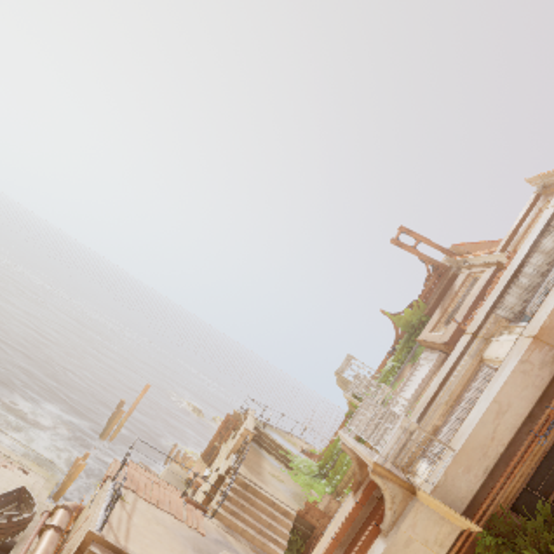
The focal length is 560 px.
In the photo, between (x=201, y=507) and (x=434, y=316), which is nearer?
(x=201, y=507)

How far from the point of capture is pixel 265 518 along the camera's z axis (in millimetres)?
18224

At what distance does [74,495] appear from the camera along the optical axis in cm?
2881

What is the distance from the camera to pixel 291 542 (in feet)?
61.7

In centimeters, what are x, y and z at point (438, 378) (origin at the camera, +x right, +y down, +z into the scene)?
(402, 276, 1509)

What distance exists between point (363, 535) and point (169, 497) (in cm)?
599

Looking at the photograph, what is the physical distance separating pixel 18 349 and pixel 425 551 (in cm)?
4800

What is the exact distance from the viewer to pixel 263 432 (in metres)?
29.1

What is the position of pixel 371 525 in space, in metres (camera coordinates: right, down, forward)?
(2.03, 5.59, 12.39)

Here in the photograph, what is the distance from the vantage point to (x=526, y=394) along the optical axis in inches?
472

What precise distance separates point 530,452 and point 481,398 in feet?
4.68

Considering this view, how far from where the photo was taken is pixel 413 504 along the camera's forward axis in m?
11.7

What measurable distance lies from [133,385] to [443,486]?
2408 inches

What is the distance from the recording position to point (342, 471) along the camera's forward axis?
82.8 feet

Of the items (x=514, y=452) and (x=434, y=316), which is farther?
(x=434, y=316)

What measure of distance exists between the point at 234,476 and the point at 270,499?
2.00m

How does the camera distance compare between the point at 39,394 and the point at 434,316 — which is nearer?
the point at 434,316

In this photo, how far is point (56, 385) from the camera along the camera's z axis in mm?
46778

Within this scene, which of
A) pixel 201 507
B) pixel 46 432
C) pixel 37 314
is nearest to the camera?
pixel 201 507

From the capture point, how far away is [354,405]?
83.0 feet

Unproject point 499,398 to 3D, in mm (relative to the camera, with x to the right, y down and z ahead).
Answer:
(4403, 2575, 12058)

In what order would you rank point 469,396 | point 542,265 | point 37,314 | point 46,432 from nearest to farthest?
1. point 469,396
2. point 542,265
3. point 46,432
4. point 37,314

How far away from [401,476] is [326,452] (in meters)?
15.9
